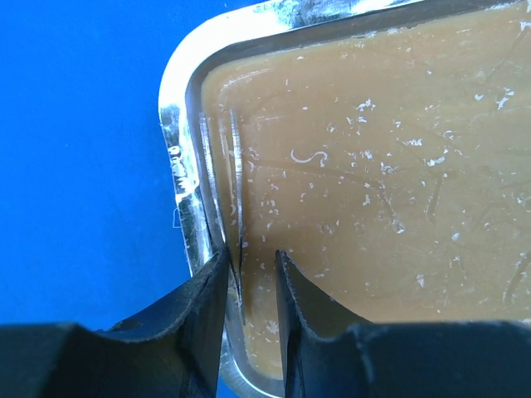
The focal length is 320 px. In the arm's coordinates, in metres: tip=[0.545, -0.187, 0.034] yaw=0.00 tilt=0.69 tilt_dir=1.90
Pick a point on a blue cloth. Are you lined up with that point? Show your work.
Blue cloth: at (93, 250)
Spot straight below the gripper: (257, 250)
Offset right in the picture ≈ -0.096 m
Offset up in the picture ≈ -0.010 m
Picture right, in the arm's axes = (cos(yaw), sin(yaw)) = (cos(0.00), sin(0.00)) = (1.000, 0.000)
Picture up, in the arm's axes = (-sin(yaw), cos(yaw)) = (0.000, 1.000)
Move = offset right * picture right + offset up * picture up = -0.096 * (1.000, 0.000) + (-0.010) * (0.000, 1.000) = (-0.096, -0.010) m
New position = tip + move = (0.545, -0.187) + (-0.096, -0.010) = (0.449, -0.197) m
Distance to move = sqrt((-0.096)^2 + (-0.010)^2) = 0.097 m
Lined up (within 0.02 m)? 0.097 >= 0.02, so no
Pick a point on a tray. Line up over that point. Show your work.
Tray: at (279, 25)
Spot straight below the gripper: (257, 250)
Offset right in the picture ≈ 0.011 m
Offset up in the picture ≈ 0.095 m
Picture right, in the arm's axes = (cos(yaw), sin(yaw)) = (cos(0.00), sin(0.00)) = (1.000, 0.000)
Picture up, in the arm's axes = (-sin(yaw), cos(yaw)) = (0.000, 1.000)
Move = offset right * picture right + offset up * picture up = 0.011 * (1.000, 0.000) + 0.095 * (0.000, 1.000) = (0.011, 0.095) m
New position = tip + move = (0.545, -0.187) + (0.011, 0.095) = (0.556, -0.092) m
Distance to move = sqrt(0.011^2 + 0.095^2) = 0.096 m
Lined up already (within 0.02 m)? 0.096 >= 0.02, so no
